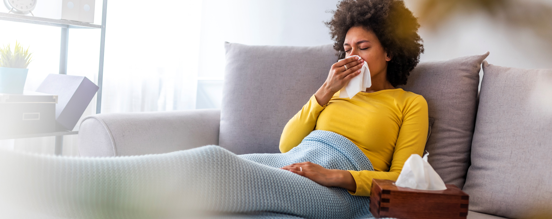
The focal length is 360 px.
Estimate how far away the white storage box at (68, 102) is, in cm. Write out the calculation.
Opposite edges: (87, 78), (56, 126)
Physical size: about 28.3 cm
Apparent size = sqrt((87 - 56)^2 + (126 - 78)^2) = 57 px
Distance from the camera = focal length * physical size / apparent size = 360 * 28.3 / 57 = 178.7 cm
